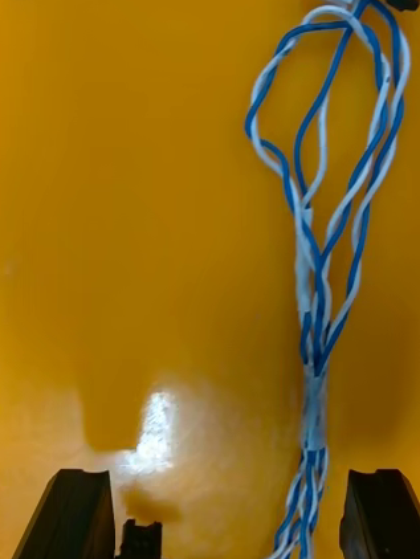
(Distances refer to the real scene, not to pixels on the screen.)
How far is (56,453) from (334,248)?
7.4 cm

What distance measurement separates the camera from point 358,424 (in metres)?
0.113

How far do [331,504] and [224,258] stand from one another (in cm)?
6.4

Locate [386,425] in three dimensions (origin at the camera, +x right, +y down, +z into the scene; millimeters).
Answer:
(38, 31, 113)

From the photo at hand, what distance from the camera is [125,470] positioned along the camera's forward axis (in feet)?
0.389

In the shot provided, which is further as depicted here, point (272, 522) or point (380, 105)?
point (272, 522)

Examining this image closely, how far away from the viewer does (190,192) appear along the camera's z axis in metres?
0.093

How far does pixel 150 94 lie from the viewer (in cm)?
8.7

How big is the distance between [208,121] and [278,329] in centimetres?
4.2

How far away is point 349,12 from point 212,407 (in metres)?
0.079

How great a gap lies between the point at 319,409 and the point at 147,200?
0.180 feet

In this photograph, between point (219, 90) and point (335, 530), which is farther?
point (335, 530)

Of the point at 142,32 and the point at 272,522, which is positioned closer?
the point at 142,32

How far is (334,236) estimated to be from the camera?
0.315 feet

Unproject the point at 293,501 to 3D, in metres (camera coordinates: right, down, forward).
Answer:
(0.019, 0.049, 0.120)

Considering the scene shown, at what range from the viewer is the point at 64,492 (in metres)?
0.099

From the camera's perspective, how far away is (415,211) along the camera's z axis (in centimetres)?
9.4

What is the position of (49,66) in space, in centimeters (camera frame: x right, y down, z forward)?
(-2.7, -3.6, 8.5)

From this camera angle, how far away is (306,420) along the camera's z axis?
11.0 cm

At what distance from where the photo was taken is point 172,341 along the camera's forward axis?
10.6cm
